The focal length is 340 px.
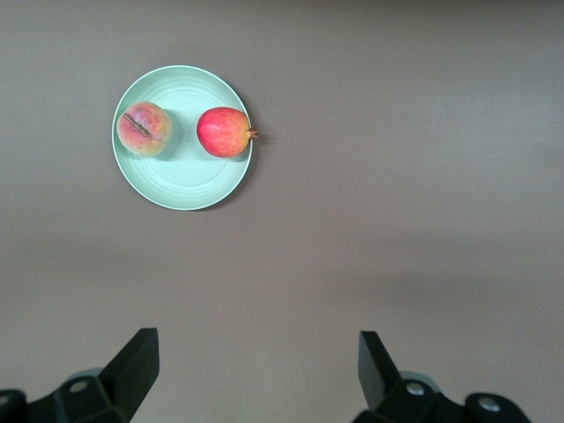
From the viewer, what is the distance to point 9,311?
24.69 inches

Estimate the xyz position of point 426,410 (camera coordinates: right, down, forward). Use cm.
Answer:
(4.0, 5.5, 9.5)

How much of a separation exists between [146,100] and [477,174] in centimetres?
55.6

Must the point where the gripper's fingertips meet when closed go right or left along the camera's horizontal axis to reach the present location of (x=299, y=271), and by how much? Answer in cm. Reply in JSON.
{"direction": "right", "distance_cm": 3.7}

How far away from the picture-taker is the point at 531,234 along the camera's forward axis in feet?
1.900

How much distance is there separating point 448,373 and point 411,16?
0.620 meters

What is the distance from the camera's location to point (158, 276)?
0.609 m

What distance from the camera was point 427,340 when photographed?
0.616 m

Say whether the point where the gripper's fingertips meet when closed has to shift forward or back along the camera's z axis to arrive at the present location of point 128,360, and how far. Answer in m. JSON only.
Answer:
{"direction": "back", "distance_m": 0.042}

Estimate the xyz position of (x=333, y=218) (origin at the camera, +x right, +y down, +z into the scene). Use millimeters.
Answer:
(84, 9, 583)

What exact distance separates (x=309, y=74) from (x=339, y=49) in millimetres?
60

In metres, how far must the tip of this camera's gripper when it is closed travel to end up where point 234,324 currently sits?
0.486

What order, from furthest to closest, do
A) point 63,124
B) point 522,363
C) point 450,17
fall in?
point 522,363
point 63,124
point 450,17

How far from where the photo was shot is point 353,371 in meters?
0.630

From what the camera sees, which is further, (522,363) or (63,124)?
(522,363)

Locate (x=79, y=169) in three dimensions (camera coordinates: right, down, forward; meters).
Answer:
(-0.350, -0.074, 0.580)

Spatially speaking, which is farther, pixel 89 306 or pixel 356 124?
pixel 89 306

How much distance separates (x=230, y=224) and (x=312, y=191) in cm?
15.1

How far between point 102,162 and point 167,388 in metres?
0.435

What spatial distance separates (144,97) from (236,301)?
14.90 inches

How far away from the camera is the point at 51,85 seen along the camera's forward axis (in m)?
0.556

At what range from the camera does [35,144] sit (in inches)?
22.58

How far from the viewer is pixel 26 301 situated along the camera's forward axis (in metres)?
0.623

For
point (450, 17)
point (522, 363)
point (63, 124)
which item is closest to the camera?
point (450, 17)

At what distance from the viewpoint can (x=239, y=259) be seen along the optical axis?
59.9 centimetres

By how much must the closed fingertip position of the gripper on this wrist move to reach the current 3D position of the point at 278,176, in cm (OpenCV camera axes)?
(0.0, -12.0, 41.0)

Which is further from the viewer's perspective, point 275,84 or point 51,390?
point 51,390
